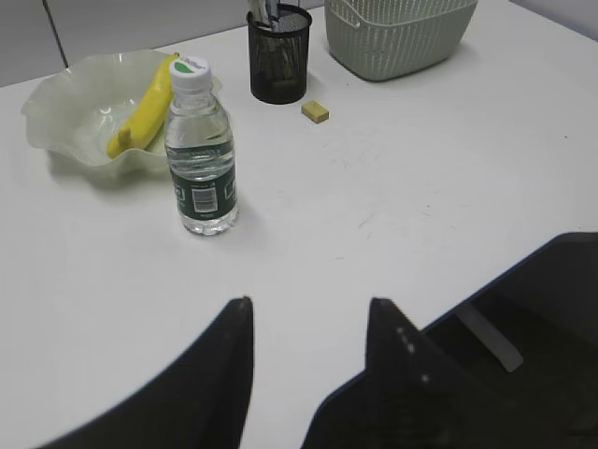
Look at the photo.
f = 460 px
Is the width of the bottle above 0.13 m? (Y/N)
N
